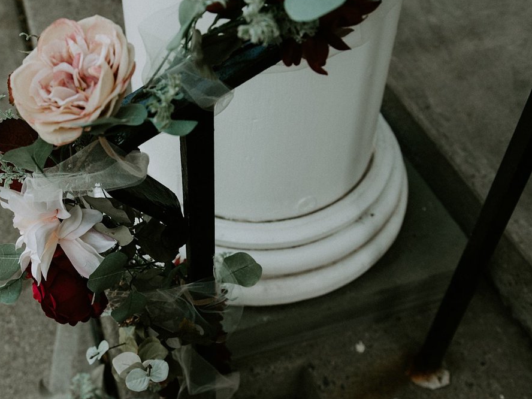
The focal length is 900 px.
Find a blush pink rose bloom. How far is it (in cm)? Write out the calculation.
Pixel: (72, 77)
Opposite edges: (29, 124), (120, 27)
Span in the image = sqrt((120 - 29)^2 + (124 - 27)^2) = 133 px
Physical span: about 9.7 cm
Depth = focal length * physical span / span in the image = 900 * 9.7 / 133 = 65.6 cm
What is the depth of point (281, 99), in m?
0.991
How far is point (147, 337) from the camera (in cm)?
95.3
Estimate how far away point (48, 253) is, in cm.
76.6
